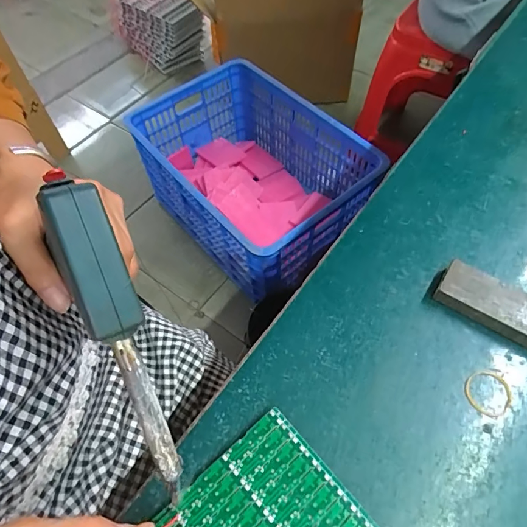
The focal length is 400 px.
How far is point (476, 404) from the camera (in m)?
0.280
